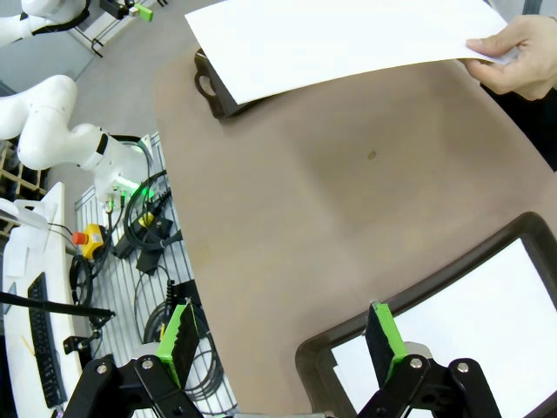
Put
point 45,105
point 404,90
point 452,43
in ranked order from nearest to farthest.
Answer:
point 452,43
point 404,90
point 45,105

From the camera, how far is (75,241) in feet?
2.480

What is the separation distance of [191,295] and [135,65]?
9.563ft

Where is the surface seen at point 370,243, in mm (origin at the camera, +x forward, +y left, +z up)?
(429, -126, -36)

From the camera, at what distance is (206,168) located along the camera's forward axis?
1.937 ft

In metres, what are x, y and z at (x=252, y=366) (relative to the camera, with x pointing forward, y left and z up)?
(0.434, 0.041, -0.221)

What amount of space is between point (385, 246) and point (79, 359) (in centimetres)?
85.5

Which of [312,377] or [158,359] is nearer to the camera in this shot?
[158,359]

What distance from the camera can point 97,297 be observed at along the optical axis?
80.9 centimetres

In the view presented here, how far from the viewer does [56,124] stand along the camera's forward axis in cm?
56.7

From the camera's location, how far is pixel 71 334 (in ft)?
2.375

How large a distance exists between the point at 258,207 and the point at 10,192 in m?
3.169

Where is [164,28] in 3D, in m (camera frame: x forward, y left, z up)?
(2.730, 1.213, 1.994)

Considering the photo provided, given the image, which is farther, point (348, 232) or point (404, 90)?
point (404, 90)

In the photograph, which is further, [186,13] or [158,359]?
[186,13]

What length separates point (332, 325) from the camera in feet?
1.350

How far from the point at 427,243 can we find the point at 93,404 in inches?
16.39

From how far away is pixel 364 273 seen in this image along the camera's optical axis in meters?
0.419

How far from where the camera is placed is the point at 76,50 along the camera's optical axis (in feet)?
10.391

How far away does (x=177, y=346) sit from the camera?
0.109 m

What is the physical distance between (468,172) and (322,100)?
0.283 m

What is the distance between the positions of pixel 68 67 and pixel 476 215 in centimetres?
473.2

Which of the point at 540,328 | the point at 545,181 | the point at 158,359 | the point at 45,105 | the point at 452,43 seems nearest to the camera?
the point at 158,359
